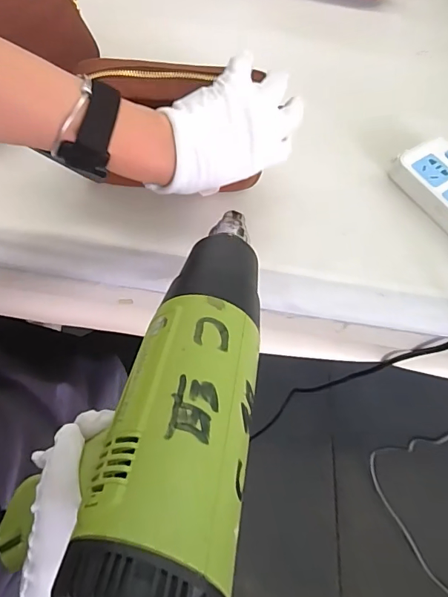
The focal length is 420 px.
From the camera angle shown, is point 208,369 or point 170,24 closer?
point 208,369

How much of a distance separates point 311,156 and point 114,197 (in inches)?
8.93

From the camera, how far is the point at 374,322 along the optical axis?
1.420 ft

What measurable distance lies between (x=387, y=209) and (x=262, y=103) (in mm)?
209

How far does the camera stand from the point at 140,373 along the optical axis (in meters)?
0.24

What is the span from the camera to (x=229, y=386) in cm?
23.6

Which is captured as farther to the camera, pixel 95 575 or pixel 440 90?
pixel 440 90

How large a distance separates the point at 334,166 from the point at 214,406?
0.35 metres

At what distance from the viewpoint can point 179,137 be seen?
29.7cm

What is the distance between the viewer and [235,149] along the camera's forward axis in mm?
335

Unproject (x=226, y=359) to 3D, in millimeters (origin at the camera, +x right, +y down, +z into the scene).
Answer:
(-2, 27, 244)

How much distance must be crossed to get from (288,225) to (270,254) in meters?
0.04

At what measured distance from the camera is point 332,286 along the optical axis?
16.85 inches

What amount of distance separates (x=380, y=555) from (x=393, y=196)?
33.02 inches

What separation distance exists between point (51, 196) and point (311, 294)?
282 millimetres

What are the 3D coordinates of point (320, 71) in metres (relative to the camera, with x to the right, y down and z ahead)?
(0.119, -0.298, 0.509)

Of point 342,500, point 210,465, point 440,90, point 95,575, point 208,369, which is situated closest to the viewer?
point 95,575

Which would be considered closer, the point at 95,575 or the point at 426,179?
the point at 95,575

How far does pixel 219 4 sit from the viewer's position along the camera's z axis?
55.8 cm

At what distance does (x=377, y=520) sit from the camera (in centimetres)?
108.6

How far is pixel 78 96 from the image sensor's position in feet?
0.82

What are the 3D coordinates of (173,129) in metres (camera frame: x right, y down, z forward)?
(-0.040, -0.133, 0.298)

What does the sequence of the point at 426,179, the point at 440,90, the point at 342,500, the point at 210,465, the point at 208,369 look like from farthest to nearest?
the point at 342,500, the point at 440,90, the point at 426,179, the point at 208,369, the point at 210,465
